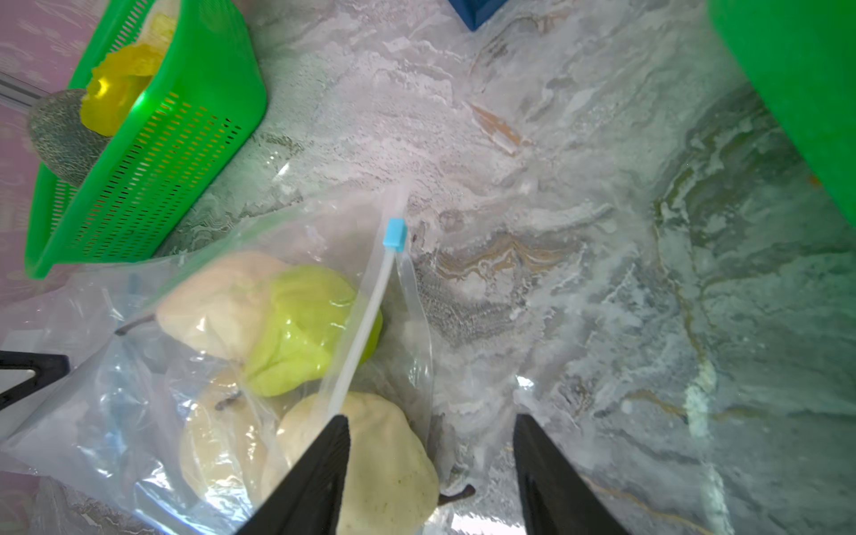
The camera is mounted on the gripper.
Question: What is the distance between the camera and the green basket @ (197,112)? (Unit: cm)
Answer: 28.6

Question: Can you estimate how wide the green fruit @ (313,298) actually is? (Unit: cm)
Answer: 4.4

Question: Find the real distance, not the image one, between the green basket @ (197,112) and the green fruit @ (313,298). (Unit: cm)
Answer: 23.7

